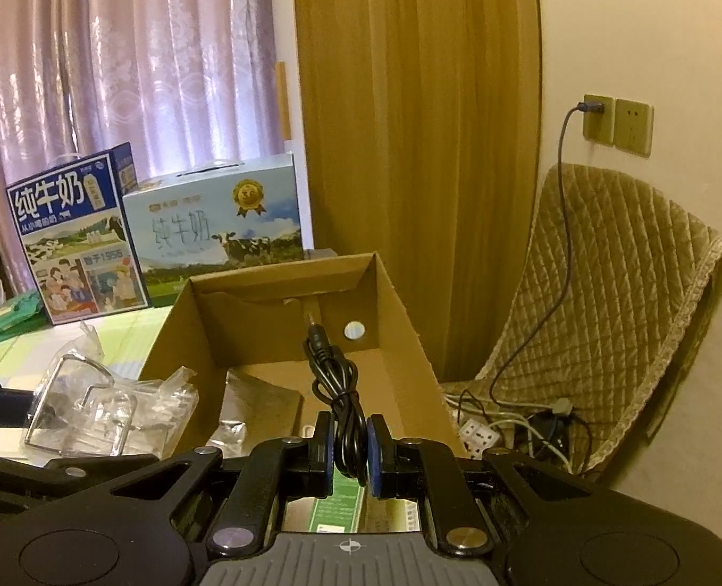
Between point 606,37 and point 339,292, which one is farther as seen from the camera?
point 606,37

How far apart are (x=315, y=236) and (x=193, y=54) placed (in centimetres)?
102.7

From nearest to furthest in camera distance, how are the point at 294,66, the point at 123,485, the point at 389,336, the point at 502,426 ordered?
the point at 123,485
the point at 389,336
the point at 294,66
the point at 502,426

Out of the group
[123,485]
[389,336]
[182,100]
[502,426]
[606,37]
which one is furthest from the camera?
[182,100]

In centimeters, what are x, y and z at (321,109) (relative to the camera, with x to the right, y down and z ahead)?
(-6.7, -32.8, 65.4)

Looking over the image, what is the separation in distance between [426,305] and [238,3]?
124.0 centimetres

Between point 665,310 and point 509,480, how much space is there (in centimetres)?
53.7

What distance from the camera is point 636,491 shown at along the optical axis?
55.6 cm

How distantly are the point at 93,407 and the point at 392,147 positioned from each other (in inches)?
26.81

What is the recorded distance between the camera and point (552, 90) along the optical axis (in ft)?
2.25

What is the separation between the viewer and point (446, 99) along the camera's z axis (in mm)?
690

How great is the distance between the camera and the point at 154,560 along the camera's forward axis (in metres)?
0.04

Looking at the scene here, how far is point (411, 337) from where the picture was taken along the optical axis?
0.982 feet

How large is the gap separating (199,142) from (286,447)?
1514 mm

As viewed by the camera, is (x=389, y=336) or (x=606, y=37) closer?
(x=389, y=336)

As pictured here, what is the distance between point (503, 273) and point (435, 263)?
192mm

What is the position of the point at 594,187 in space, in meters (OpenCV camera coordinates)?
(0.399, -0.189, 0.583)

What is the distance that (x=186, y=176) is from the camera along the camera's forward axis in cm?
56.4

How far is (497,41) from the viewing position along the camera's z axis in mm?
648

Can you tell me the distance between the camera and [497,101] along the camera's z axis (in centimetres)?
71.1

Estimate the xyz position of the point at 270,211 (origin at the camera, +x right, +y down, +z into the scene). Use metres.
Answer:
(-0.134, -0.123, 0.578)

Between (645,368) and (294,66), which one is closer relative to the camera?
(645,368)

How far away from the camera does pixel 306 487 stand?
0.09 m
